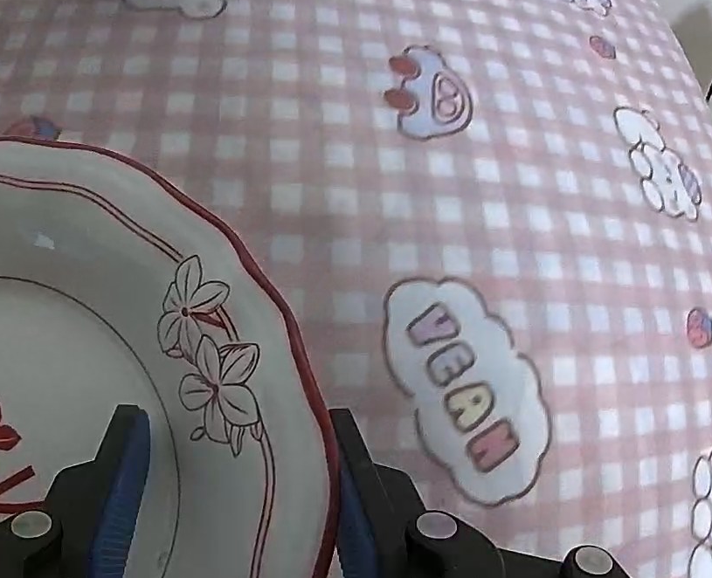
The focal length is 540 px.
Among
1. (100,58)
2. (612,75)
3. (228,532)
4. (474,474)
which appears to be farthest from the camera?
(612,75)

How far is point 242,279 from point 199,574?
66 millimetres

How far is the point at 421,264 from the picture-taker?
224 millimetres

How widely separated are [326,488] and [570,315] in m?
0.17

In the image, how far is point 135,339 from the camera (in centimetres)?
12.3

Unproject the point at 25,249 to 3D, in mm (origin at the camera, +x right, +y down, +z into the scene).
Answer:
(-86, -11, 122)

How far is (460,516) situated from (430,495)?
1.6 cm

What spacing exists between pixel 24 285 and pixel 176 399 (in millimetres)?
55

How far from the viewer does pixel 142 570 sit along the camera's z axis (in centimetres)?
11.0

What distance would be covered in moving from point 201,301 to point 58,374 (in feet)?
0.15

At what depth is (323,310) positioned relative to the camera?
0.675ft

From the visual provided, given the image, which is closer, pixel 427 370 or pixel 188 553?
pixel 188 553

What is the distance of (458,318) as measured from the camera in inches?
8.60

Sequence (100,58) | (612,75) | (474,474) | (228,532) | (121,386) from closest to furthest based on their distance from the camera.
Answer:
(228,532) → (121,386) → (474,474) → (100,58) → (612,75)

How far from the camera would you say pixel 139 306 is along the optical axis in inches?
4.80

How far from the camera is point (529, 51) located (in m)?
0.30

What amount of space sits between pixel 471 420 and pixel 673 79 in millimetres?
321

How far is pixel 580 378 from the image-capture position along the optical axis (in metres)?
0.22

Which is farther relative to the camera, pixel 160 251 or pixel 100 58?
pixel 100 58

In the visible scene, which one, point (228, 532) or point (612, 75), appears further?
point (612, 75)

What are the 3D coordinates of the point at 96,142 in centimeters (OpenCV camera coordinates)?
(-11.1, -6.5, 21.0)

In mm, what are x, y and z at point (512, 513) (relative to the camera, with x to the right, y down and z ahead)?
(66, 87, 195)

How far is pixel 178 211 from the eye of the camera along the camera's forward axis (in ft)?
0.39
